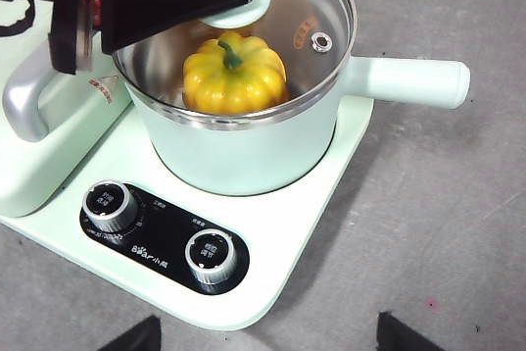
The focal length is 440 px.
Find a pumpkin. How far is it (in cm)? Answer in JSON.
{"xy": [233, 75], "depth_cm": 32.1}
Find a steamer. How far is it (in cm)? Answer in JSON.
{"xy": [240, 145], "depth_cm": 27.7}
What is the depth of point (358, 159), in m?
0.41
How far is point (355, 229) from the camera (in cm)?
38.2
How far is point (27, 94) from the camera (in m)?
0.30
